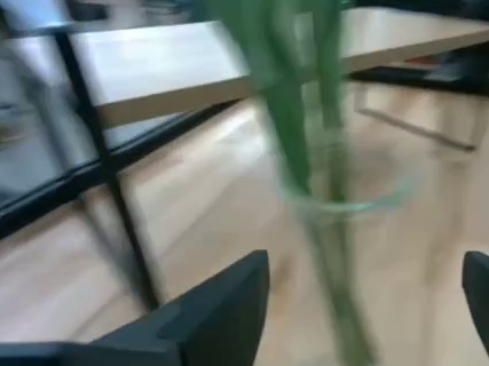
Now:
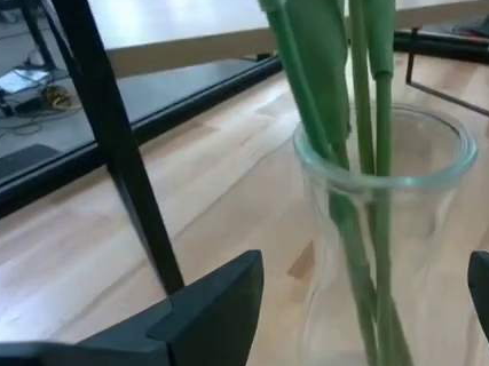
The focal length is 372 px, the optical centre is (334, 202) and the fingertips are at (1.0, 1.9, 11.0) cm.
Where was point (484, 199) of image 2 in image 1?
[432, 213]
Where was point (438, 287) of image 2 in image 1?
[396, 291]
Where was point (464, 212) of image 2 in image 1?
[415, 224]
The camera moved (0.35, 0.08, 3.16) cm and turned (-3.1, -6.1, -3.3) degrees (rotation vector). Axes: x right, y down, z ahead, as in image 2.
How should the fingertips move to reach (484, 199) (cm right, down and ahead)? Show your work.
Match in image 1: (432, 213)
Lens distortion: small
With the camera's turn undone = (432, 213) rotated by (3.1, 6.1, 3.3) degrees = (475, 200)
Parallax in x = 475 - 484 = -9 px, too small to triangulate
Estimated depth ≈ 33.5 cm
Right of the camera ≈ 13.7 cm
Down from the camera ≈ -0.3 cm
From the fingertips = (right, down, depth) - fingertips = (13.7, -0.3, 33.5) - (1.0, 1.9, 11.0) = (12.7, -2.2, 22.5) cm
Is that point where the fingertips would close? no
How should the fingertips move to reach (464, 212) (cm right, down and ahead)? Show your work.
Match in image 1: (415, 224)
Lens distortion: small
With the camera's turn undone = (415, 224) rotated by (3.1, 6.1, 3.3) degrees = (457, 210)
Parallax in x = 457 - 464 = -7 px, too small to triangulate
Estimated depth ≈ 32.2 cm
Right of the camera = (x - centre x) × depth / focal length = (464 - 334) × 32.2 / 372 = 11.3 cm
Down from the camera = (y - centre y) × depth / focal length = (212 - 202) × 32.2 / 372 = 0.9 cm
From the fingertips = (right, down, depth) - fingertips = (11.3, 0.9, 32.2) - (1.0, 1.9, 11.0) = (10.3, -1.0, 21.2) cm
Is that point where the fingertips would close? no
